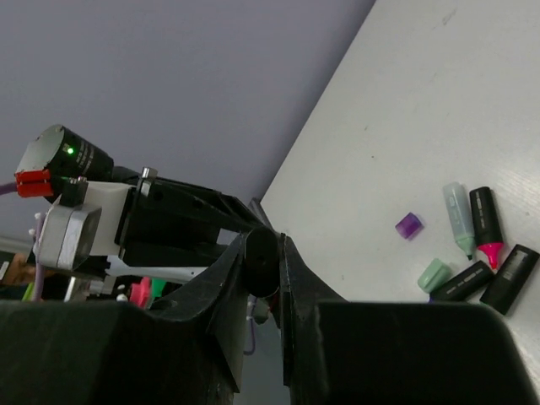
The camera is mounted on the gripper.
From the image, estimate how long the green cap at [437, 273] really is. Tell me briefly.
About 4.2cm, I think.

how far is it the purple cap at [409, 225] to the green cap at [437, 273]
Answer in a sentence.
I'd say 8.2cm.

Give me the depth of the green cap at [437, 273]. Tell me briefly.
Around 40.7cm.

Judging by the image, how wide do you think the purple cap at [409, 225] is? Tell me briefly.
Best guess: 3.3cm.

